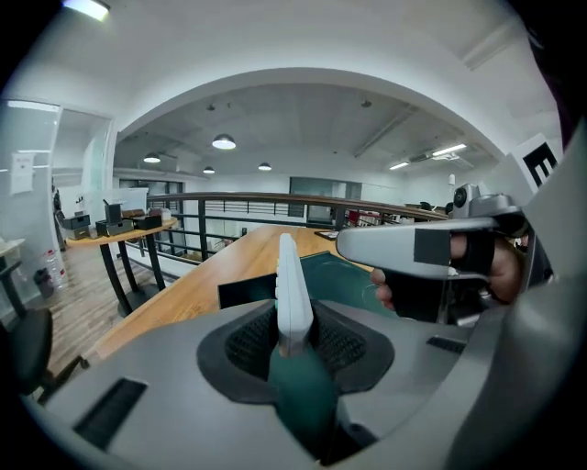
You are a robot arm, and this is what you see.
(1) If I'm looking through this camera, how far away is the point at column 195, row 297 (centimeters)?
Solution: About 25.0 cm.
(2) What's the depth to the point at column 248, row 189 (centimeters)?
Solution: About 691.1 cm.
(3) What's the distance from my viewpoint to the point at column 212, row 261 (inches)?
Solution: About 16.3 in.
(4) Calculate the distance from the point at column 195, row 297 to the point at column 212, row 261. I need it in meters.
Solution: About 0.180 m.
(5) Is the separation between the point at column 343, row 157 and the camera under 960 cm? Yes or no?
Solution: Yes.
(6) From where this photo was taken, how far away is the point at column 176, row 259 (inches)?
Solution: About 67.8 in.
